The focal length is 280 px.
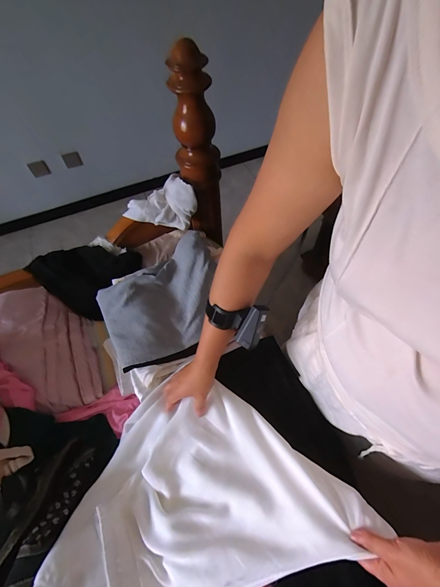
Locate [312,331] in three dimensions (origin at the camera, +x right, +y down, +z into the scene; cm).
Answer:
(15.7, 6.5, 47.4)

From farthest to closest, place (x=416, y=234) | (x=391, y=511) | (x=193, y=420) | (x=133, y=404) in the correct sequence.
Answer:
(x=391, y=511), (x=133, y=404), (x=193, y=420), (x=416, y=234)

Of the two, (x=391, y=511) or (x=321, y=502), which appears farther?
(x=391, y=511)

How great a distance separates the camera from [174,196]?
789 millimetres

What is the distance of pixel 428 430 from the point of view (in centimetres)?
26.9

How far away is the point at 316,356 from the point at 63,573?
524mm

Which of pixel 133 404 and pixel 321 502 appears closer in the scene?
pixel 321 502

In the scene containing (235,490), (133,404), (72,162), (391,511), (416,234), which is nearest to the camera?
(416,234)

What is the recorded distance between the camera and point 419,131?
176mm

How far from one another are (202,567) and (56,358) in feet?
1.648

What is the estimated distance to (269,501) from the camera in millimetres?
452

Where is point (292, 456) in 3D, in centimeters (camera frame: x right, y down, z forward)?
(12.7, 28.6, 48.8)

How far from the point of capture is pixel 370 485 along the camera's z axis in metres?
0.833

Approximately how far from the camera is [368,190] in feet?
0.706

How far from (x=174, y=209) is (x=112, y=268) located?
25.0 centimetres

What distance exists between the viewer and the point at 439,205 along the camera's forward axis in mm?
188

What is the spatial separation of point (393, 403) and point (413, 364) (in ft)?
0.195

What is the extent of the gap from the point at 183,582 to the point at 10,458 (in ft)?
1.250

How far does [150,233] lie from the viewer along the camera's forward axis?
0.885 m

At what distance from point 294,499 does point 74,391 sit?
498 mm

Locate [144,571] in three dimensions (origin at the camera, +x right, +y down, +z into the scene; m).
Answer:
(-0.122, 0.452, 0.453)

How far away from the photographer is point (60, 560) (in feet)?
1.454

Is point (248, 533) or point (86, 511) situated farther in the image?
point (86, 511)
